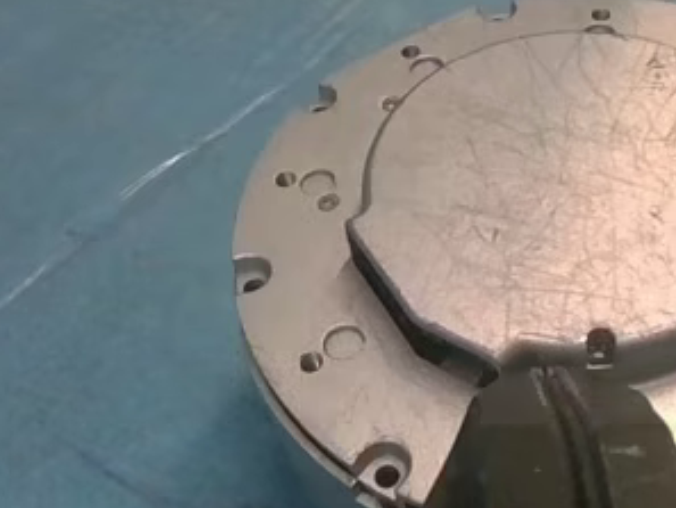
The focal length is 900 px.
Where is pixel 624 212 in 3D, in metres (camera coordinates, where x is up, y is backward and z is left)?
(0.006, -0.116, -0.038)

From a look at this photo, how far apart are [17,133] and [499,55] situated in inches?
5.13

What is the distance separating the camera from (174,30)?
25.2cm

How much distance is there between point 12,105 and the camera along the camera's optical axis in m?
0.234

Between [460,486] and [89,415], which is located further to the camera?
[89,415]

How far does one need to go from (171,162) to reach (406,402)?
0.377 feet

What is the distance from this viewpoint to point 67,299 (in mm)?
178

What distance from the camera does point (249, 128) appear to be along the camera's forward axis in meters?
0.213

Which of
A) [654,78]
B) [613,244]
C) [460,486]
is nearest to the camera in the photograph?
[460,486]

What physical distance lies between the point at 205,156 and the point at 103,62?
55mm

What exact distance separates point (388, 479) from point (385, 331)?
2.0 cm

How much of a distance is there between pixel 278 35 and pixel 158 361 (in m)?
0.112

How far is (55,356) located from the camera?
0.167m

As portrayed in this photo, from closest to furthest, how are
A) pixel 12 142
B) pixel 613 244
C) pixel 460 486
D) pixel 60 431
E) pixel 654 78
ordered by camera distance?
pixel 460 486, pixel 613 244, pixel 654 78, pixel 60 431, pixel 12 142

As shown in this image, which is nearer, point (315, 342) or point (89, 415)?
point (315, 342)

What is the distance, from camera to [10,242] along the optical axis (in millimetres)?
194

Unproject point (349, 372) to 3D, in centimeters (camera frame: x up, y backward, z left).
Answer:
(-1.5, -11.3, -0.2)

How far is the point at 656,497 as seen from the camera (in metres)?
0.065

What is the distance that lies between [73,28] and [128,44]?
21mm

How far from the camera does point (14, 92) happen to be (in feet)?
0.783

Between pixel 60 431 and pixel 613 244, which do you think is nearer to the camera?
pixel 613 244

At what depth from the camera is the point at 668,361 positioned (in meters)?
0.104

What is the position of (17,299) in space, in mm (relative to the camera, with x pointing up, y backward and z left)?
(-9, -180, 61)
